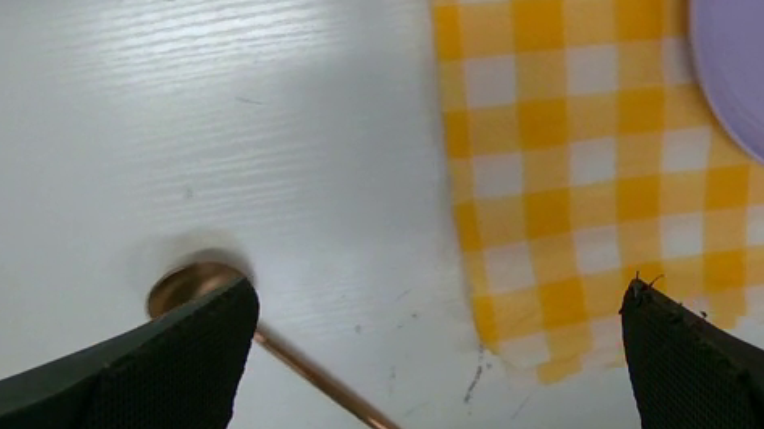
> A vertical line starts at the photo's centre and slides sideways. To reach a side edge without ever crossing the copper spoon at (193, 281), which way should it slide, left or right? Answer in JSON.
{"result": "right"}
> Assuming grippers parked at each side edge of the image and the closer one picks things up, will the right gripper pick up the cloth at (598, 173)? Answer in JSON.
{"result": "yes"}
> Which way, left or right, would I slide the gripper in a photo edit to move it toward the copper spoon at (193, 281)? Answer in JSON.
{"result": "left"}
